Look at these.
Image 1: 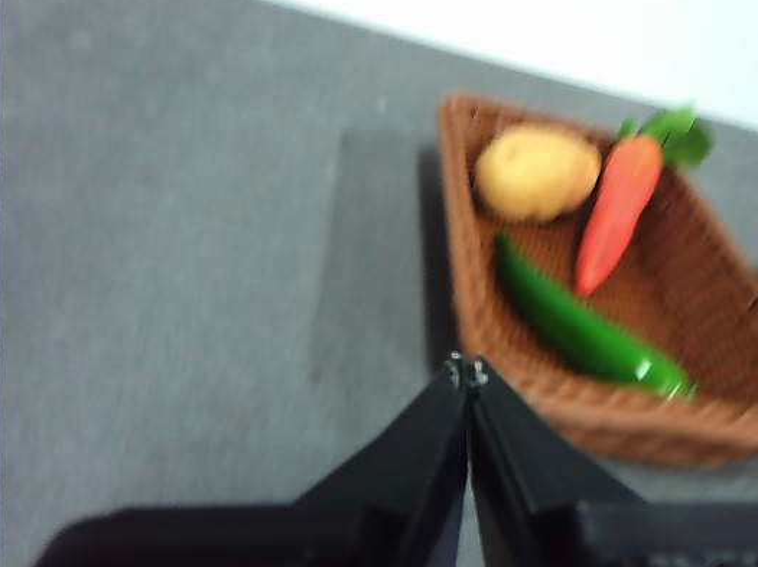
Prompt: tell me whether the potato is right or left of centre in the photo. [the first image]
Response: Right.

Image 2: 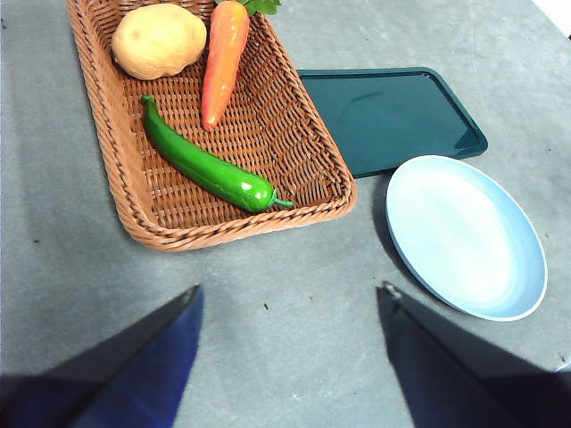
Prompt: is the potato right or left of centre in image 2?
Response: Left.

